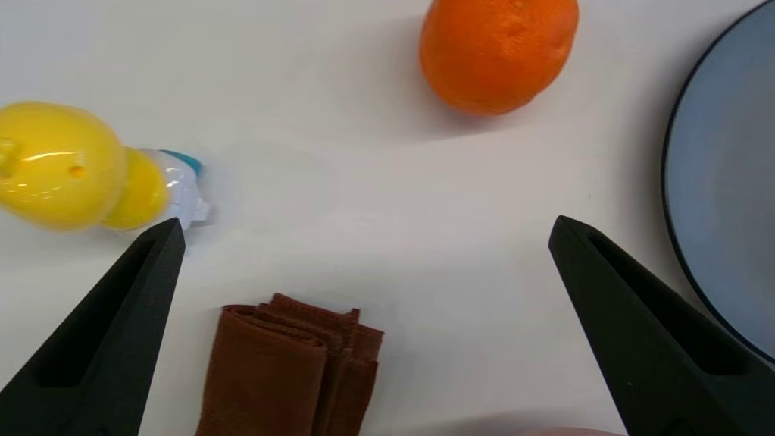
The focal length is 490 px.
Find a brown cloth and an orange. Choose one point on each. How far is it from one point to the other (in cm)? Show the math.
Brown cloth: pixel (294, 351), depth ≈ 23.4 cm
Orange: pixel (502, 16), depth ≈ 21.3 cm
Offset in the image plane ≈ 17.8 cm
Depth offset = 23.4 − 21.3 = 2.1 cm
Distance = √(offset in the image plane² + depth offset²) = √(17.8² + 2.1²) = 17.9 cm
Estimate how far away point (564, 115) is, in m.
0.285
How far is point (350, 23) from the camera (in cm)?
28.6
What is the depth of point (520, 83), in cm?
22.7
